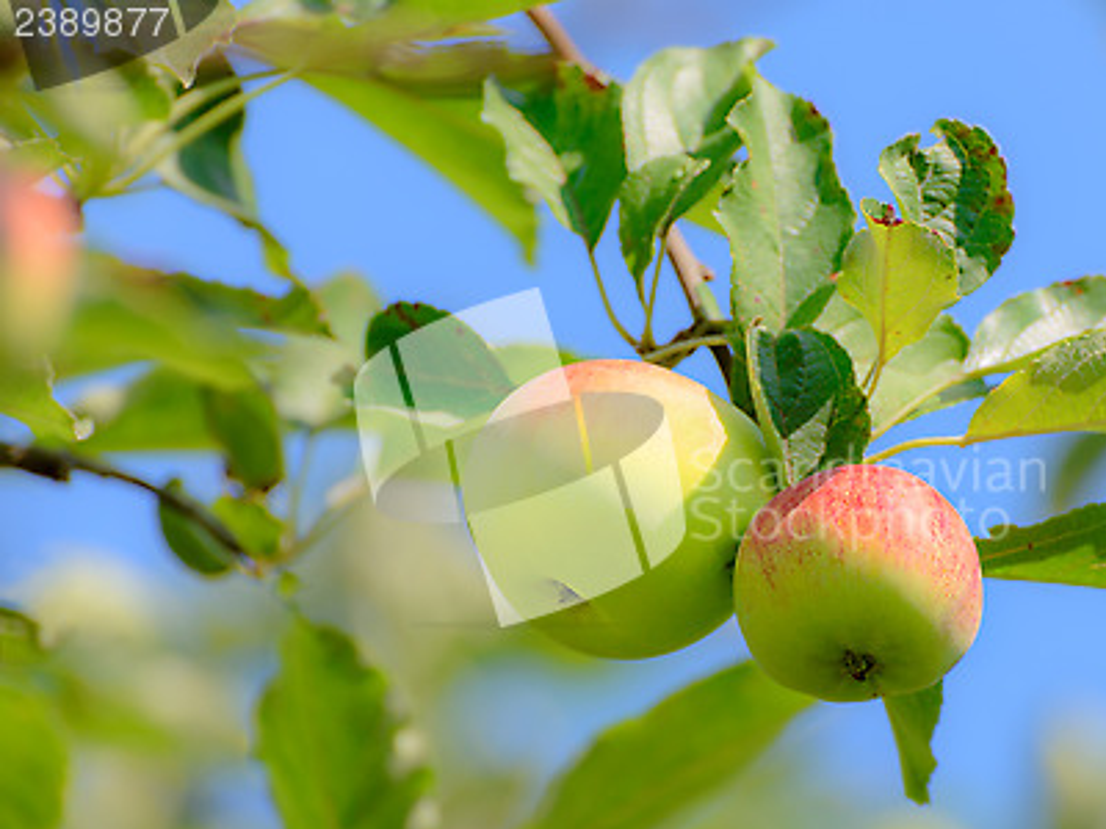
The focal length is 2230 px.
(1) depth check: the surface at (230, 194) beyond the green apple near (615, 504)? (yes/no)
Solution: yes
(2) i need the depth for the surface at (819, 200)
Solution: 51.1 cm, roughly.
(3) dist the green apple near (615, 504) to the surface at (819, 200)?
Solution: 8.8 cm or so.
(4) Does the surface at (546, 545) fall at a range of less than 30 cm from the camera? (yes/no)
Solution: no
